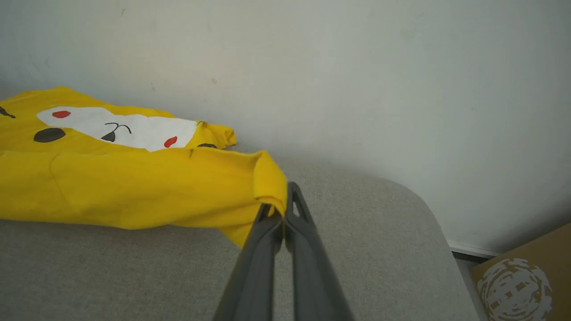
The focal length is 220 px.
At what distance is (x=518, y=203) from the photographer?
20.93 inches

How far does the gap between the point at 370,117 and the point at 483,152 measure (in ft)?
0.842

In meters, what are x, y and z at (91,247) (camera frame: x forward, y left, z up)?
(0.205, 0.187, -0.067)

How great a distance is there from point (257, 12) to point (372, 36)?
176mm

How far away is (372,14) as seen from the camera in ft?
1.007

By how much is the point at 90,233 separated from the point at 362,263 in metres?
0.301

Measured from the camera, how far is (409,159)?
0.478m

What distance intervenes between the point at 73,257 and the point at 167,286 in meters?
0.090

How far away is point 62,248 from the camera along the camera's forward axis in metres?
0.197

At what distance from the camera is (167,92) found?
43.5cm

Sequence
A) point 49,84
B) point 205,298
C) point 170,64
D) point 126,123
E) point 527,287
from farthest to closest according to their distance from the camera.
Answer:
point 527,287 > point 49,84 > point 170,64 > point 126,123 > point 205,298

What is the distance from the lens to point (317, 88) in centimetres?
39.3

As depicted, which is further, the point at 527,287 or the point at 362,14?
the point at 527,287

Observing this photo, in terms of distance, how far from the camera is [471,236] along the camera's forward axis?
2.153ft

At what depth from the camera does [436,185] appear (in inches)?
20.61

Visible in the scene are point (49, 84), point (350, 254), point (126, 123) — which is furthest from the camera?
point (49, 84)

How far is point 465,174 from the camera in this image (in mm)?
491

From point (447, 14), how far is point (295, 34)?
0.703 ft

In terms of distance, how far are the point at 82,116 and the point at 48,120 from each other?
0.040 metres

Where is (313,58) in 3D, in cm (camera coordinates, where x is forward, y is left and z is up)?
(35.9, -4.6, 19.5)

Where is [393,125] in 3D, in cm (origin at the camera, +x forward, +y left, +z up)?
(42.6, -21.1, 10.1)

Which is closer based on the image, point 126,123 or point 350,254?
point 350,254

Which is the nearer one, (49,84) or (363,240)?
(363,240)
